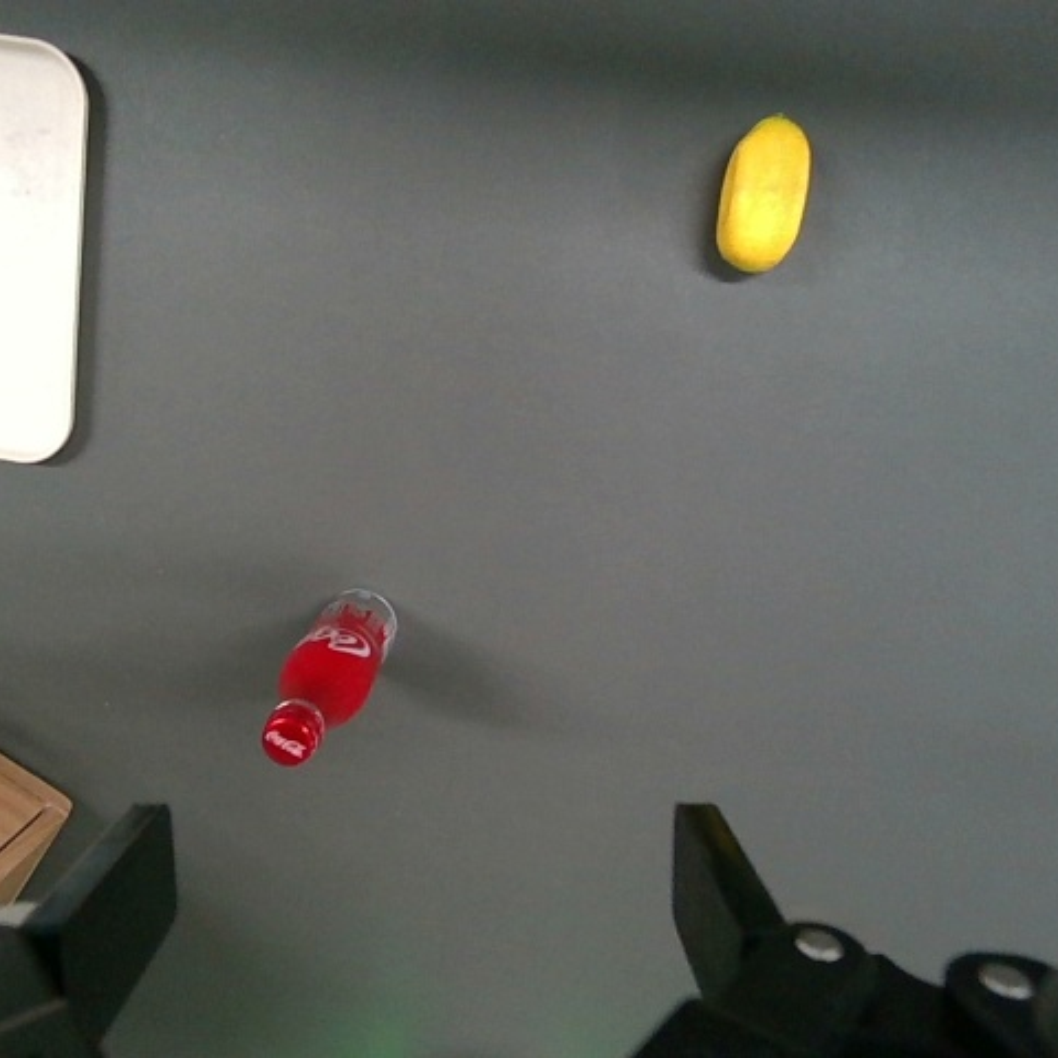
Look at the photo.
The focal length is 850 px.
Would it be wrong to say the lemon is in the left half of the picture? yes
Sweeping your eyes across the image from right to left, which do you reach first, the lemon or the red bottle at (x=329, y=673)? the lemon
